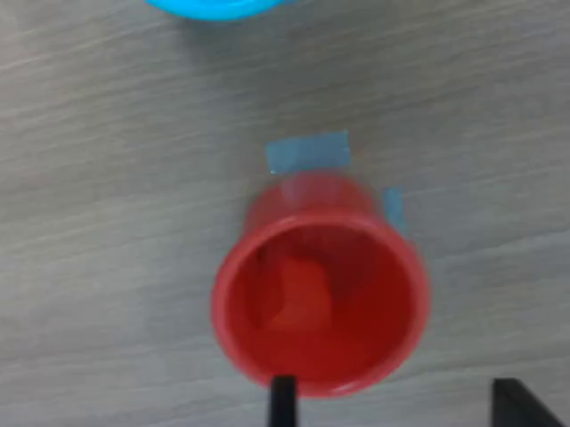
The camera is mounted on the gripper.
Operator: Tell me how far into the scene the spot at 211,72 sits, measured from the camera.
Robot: 272 millimetres
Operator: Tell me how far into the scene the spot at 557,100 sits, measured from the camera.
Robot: 276 millimetres
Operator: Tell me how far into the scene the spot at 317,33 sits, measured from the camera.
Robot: 265 millimetres
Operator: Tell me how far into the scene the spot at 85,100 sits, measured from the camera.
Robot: 278 millimetres
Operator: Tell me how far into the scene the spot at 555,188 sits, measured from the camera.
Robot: 293 millimetres
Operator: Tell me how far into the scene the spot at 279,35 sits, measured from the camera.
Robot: 266 millimetres
